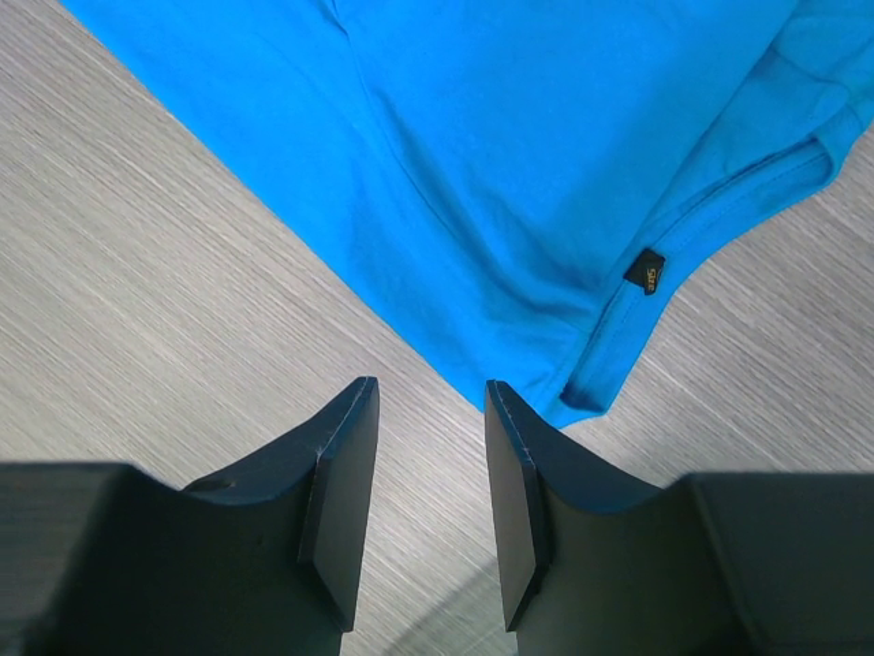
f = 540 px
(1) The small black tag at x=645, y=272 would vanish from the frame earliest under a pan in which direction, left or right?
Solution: left
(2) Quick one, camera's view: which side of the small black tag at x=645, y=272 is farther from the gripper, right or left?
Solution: right
